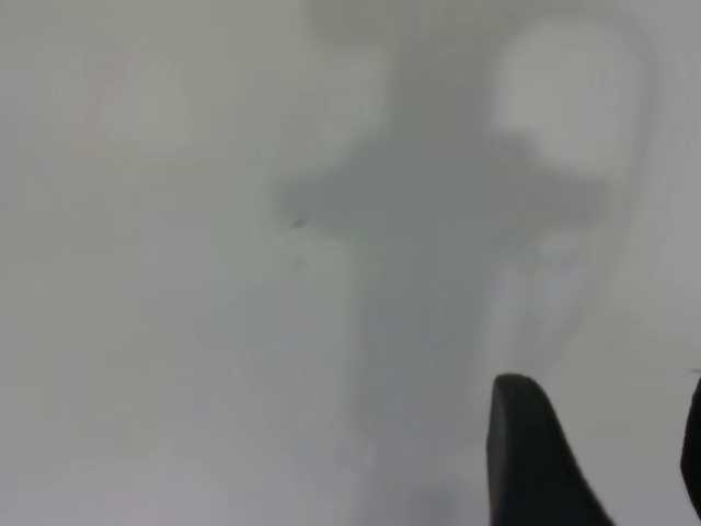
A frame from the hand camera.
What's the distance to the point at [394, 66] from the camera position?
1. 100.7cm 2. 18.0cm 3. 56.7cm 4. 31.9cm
4
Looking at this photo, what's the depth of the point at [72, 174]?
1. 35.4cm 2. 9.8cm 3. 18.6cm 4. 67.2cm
1
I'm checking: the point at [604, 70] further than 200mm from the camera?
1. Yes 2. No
1
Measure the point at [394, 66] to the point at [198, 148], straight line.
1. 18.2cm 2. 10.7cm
2
